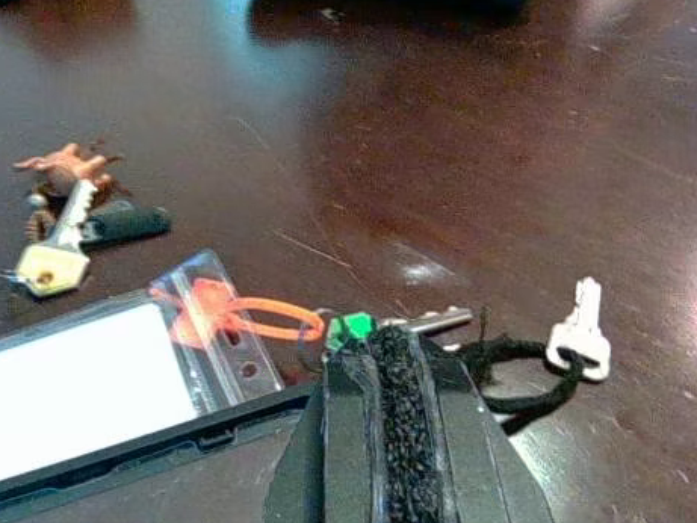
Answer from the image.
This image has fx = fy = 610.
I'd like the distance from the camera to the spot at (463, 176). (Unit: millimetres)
around 290 millimetres

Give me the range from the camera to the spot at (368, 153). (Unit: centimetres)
around 30.1 centimetres

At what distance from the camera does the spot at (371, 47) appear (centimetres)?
around 39.7 centimetres

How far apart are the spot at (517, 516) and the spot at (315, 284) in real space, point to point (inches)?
around 6.3 inches

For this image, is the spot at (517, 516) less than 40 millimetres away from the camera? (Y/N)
N

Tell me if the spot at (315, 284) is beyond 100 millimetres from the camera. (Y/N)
Y

